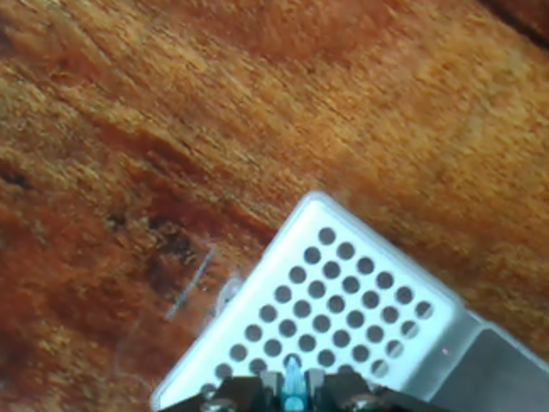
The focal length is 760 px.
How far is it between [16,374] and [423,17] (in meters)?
0.27

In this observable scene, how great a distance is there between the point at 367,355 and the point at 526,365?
0.278ft

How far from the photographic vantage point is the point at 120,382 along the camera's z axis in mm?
391

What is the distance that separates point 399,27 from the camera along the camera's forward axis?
0.38m

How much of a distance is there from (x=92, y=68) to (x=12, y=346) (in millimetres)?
146

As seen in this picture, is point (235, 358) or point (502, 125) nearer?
point (235, 358)

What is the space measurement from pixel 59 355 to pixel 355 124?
18.9 cm

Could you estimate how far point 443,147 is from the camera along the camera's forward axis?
0.38m

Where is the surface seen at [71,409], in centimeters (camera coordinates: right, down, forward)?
(-10.1, 10.2, 39.3)

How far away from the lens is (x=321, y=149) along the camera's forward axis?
0.38 metres

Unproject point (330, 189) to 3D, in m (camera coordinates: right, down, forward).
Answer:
(0.028, -0.008, 0.383)

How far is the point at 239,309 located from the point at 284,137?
0.319 ft

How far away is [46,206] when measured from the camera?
1.281ft

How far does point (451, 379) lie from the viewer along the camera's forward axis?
0.36 m

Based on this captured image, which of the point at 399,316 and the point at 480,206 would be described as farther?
the point at 480,206

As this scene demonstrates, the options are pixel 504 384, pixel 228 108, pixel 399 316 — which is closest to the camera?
pixel 399 316

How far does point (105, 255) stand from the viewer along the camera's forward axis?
1.279ft

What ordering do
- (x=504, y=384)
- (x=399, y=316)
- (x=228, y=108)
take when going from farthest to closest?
(x=228, y=108) → (x=504, y=384) → (x=399, y=316)

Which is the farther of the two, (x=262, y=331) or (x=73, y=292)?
(x=73, y=292)

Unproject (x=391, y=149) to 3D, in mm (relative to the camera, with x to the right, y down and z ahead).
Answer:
(59, -28, 381)

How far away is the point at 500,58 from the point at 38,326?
0.27m

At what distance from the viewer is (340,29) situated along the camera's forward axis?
1.249ft

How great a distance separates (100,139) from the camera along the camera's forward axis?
0.39 metres
